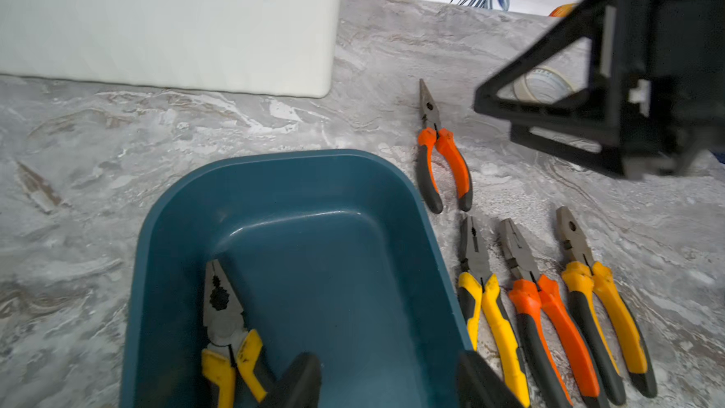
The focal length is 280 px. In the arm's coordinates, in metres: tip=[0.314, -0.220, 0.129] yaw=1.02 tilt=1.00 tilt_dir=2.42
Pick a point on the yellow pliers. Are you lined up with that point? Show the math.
Yellow pliers: at (478, 281)
Going straight down, the gripper lands at: (347, 374)
Gap right in the image ≈ 0.103 m
Gap up in the image ≈ 0.064 m
Image right, in the arm's axes = (cos(yaw), sin(yaw)) = (cos(1.02), sin(1.02)) = (0.523, 0.852)
Image up, in the arm's axes = (-sin(yaw), cos(yaw)) = (-0.852, 0.523)
Move = gap right × image right + gap up × image up = 0.103 × (0.523, 0.852) + 0.064 × (-0.852, 0.523) = (-0.001, 0.121) m
Goal = tip + move = (0.314, -0.220) + (-0.001, 0.121) = (0.313, -0.099) m
Length of the move = √((-0.001)² + 0.121²) = 0.121 m
Lined up (within 0.02 m)? 0.121 ≥ 0.02, so no
